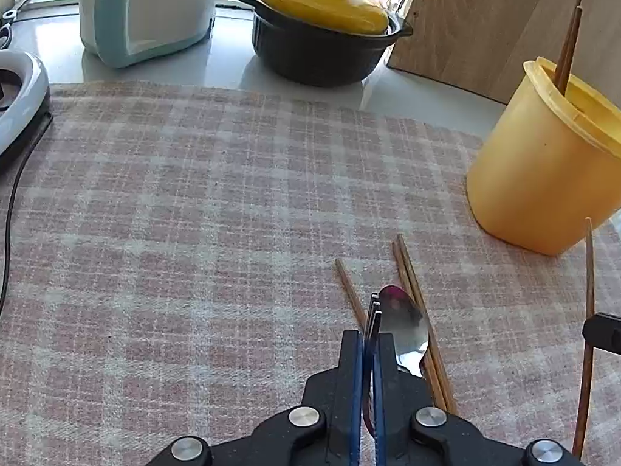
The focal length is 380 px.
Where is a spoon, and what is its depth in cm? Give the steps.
Pixel: (404, 320)
Opposite edges: (385, 286), (421, 360)
Apparent size = √((421 − 385)² + (360 − 286)²) = 82 px
True size ≈ 5.2 cm
Depth = focal length × true size / apparent size = 380 × 5.2 / 82 = 24.1 cm
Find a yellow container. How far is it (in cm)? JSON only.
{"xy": [560, 161], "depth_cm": 24.2}
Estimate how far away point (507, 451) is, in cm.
6.8
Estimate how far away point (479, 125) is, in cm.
45.7
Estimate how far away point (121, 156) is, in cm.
23.6
